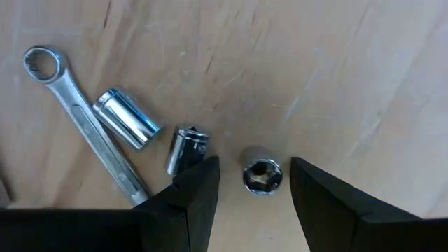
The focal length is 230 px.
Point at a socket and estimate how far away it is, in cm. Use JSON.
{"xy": [261, 174], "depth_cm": 10.0}
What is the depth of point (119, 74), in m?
0.099
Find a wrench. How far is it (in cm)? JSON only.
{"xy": [83, 129], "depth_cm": 10.1}
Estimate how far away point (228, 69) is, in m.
0.098
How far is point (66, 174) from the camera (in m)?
0.108
